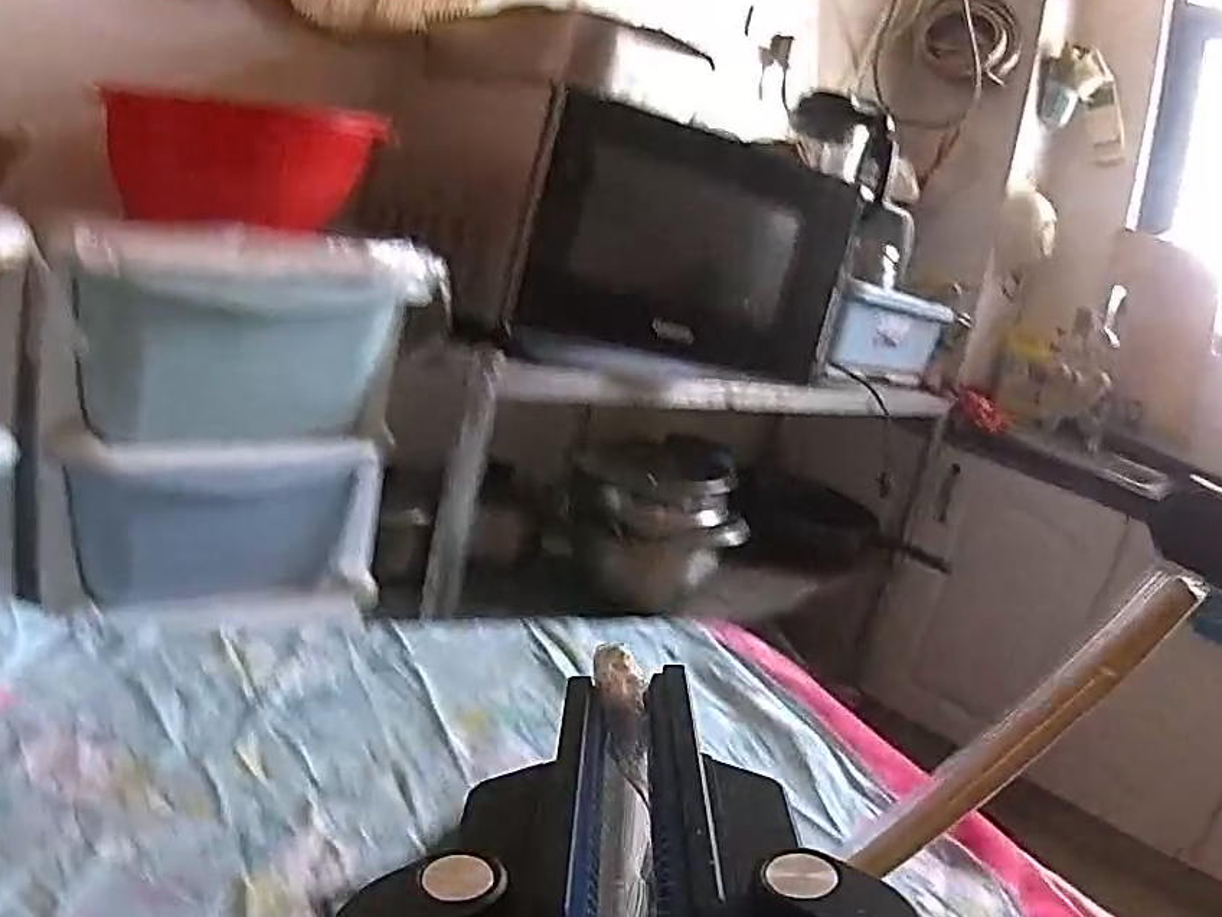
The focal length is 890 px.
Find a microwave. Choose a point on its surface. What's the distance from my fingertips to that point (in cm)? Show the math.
Where the fingertips would meet: pixel (608, 729), depth ≈ 13.1 cm
Microwave: pixel (577, 214), depth ≈ 85.5 cm
Ahead = object depth - fingertip depth = 85.5 - 13.1 = 72.4 cm
Right of the fingertips ≈ -3.2 cm
Down from the fingertips ≈ -31.6 cm
Straight-line distance = √(ahead² + right² + down²) = √(72.4² + (-3.2)² + (-31.6)²) = 79.1 cm
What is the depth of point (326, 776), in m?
0.527
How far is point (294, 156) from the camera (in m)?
0.678
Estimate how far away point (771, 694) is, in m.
0.768
